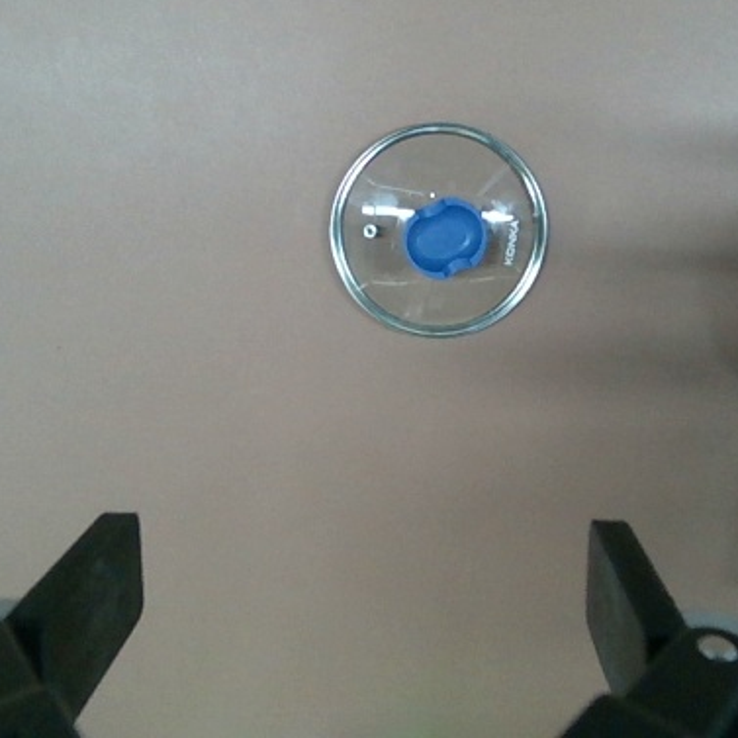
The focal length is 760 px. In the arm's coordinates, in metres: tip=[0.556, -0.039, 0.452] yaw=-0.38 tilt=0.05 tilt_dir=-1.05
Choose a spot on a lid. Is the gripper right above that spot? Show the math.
Lid: pixel (439, 228)
Spot straight below the gripper: (378, 286)
Error right in the picture: about 0.048 m
Error up in the picture: about 0.048 m
Picture right, in the arm's axes = (cos(yaw), sin(yaw)) = (cos(-0.38), sin(-0.38)) = (0.929, -0.371)
Picture up, in the arm's axes = (-sin(yaw), cos(yaw)) = (0.371, 0.929)
Move = error right * picture right + error up * picture up = 0.048 * (0.929, -0.371) + 0.048 * (0.371, 0.929) = (0.062, 0.027) m
New position = tip + move = (0.556, -0.039) + (0.062, 0.027) = (0.618, -0.012) m
Length of the move = sqrt(0.062^2 + 0.027^2) = 0.068 m
Lined up (within 0.02 m)? 0.068 >= 0.02, so no
